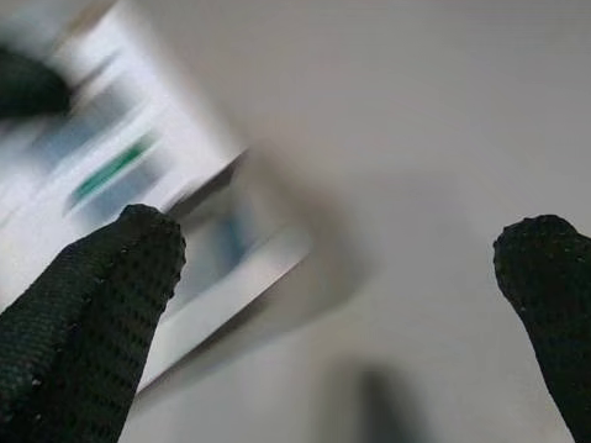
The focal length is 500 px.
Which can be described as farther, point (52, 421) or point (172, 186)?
point (172, 186)

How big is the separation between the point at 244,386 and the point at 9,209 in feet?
0.279

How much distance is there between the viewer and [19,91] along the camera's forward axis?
0.136m

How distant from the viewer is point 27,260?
0.143 m

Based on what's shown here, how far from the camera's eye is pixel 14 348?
6.3cm

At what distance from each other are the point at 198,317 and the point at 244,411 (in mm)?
30

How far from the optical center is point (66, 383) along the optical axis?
0.064m

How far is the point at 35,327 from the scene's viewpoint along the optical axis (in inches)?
2.54

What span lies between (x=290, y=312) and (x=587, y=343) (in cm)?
10.3

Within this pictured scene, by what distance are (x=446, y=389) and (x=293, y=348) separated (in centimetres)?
4.6

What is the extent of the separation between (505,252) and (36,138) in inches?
5.10

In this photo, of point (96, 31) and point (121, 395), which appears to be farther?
point (96, 31)

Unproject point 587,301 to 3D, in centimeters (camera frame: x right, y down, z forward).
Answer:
(4.4, 1.2, 7.3)

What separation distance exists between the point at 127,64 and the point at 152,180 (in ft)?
0.119

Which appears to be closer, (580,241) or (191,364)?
(580,241)

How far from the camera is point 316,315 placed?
0.535 ft

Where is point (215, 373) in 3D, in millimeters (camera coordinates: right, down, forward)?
(-24, 45, 153)

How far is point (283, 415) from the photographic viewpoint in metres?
0.140

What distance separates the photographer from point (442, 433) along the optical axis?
0.128 m

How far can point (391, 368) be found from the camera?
5.68 inches

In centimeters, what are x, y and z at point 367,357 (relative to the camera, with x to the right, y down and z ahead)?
(2.1, 4.0, 14.8)
